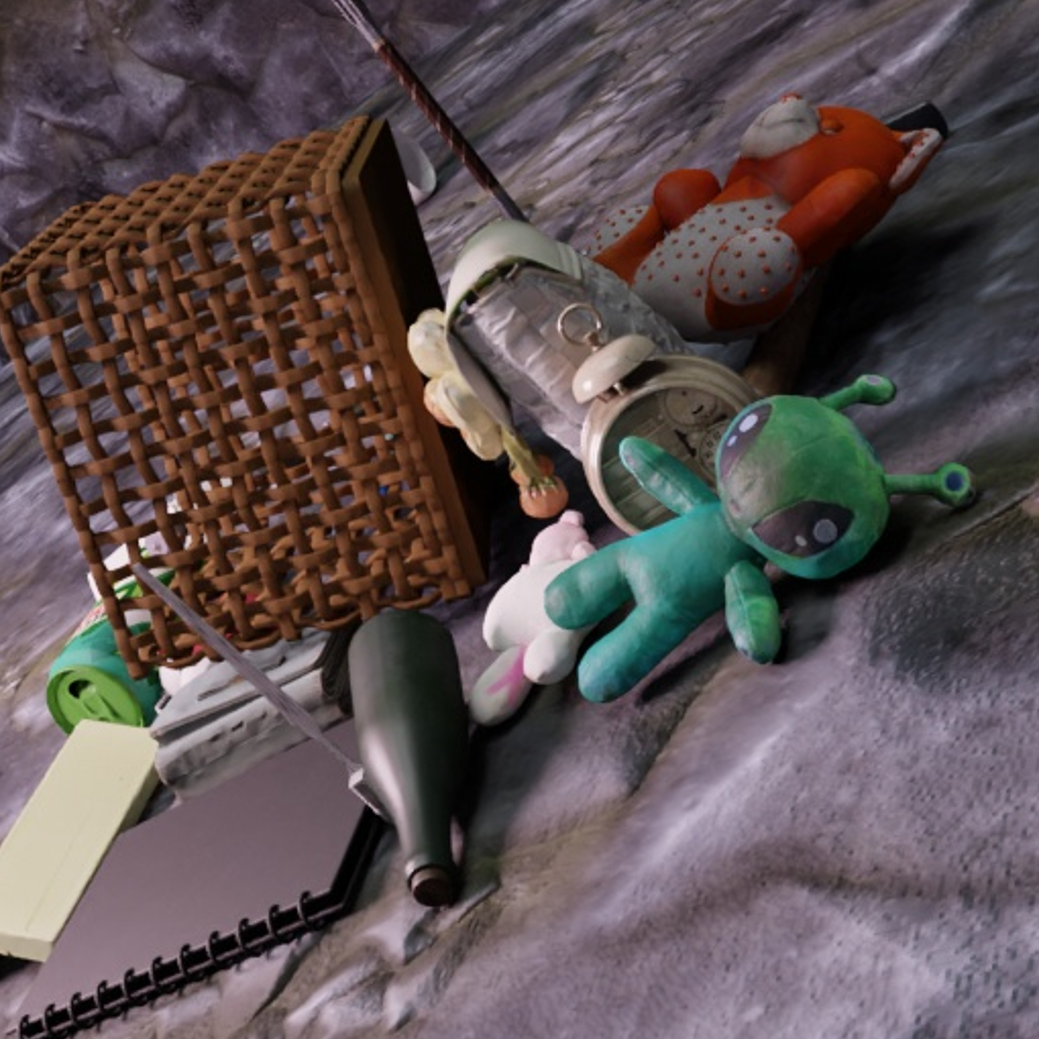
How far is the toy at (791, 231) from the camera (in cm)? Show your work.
Edge pixels: (688, 341), (931, 104)
Physical size ≈ 18.7 cm
Size in pixels = sqrt((931 - 688)^2 + (341 - 104)^2) = 339 px
Focal length ≈ 1870 px
Distance from the camera = focal length * physical size / size in pixels = 1870 * 18.7 / 339 = 103.2 cm
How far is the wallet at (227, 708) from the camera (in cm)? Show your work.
Edge pixels: (149, 731), (330, 643)
Physical size ≈ 11.8 cm
Size in pixels = sqrt((330 - 149)^2 + (731 - 643)^2) = 201 px
Distance from the camera = focal length * physical size / size in pixels = 1870 * 11.8 / 201 = 109.8 cm
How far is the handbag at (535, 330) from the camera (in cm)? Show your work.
Edge pixels: (461, 247), (616, 393)
Physical size ≈ 11.2 cm
Size in pixels = sqrt((616 - 461)^2 + (393 - 247)^2) = 213 px
Distance from the camera = focal length * physical size / size in pixels = 1870 * 11.2 / 213 = 98.3 cm
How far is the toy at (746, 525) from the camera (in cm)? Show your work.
Edge pixels: (544, 599), (972, 473)
Physical size ≈ 19.9 cm
Size in pixels = sqrt((972 - 544)^2 + (599 - 473)^2) = 446 px
Distance from the camera = focal length * physical size / size in pixels = 1870 * 19.9 / 446 = 83.4 cm
